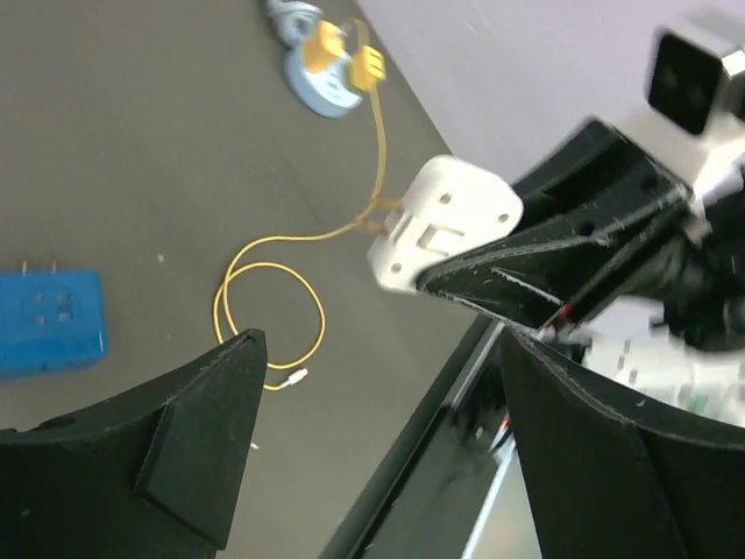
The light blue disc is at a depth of 21.9 inches.
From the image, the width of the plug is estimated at 1.9 inches.
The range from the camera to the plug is 22.3 inches.
